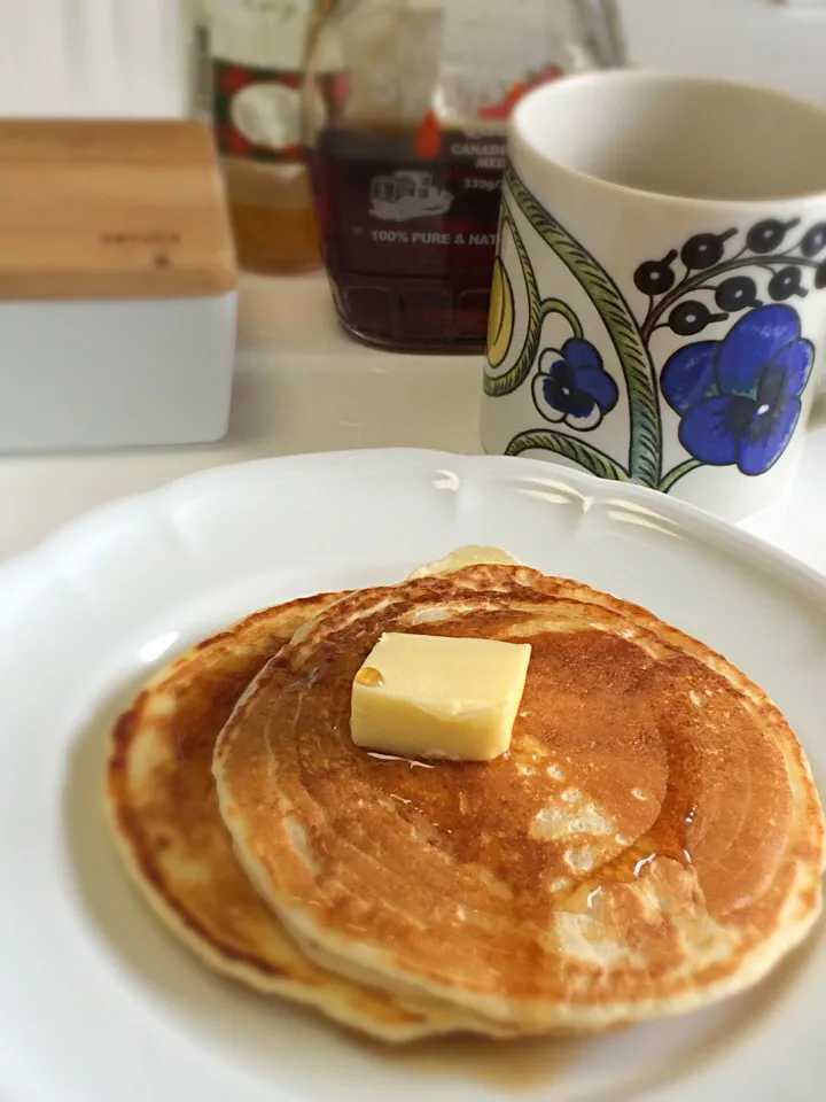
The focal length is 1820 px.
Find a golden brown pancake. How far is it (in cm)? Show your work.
Position in the image: (203, 843)
Edges: (155, 677), (382, 1039)
Apparent size = √((382 − 155)² + (1039 − 677)²) = 427 px
Actual size ≈ 8.1 cm
Depth = focal length × actual size / apparent size = 1820 × 8.1 / 427 = 34.5 cm
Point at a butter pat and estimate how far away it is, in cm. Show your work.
Position in the image: (439, 696)
Edges: (352, 705), (522, 687)
Apparent size = √((522 − 352)² + (705 − 687)²) = 171 px
Actual size ≈ 3.3 cm
Depth = focal length × actual size / apparent size = 1820 × 3.3 / 171 = 35.1 cm
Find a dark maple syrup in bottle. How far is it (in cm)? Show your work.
Position in the image: (408, 234)
Edges: (381, 129), (438, 349)
Apparent size = √((438 − 381)² + (349 − 129)²) = 227 px
Actual size ≈ 6.2 cm
Depth = focal length × actual size / apparent size = 1820 × 6.2 / 227 = 49.7 cm
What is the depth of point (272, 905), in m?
0.333
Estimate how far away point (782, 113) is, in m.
0.432
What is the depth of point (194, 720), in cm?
36.6
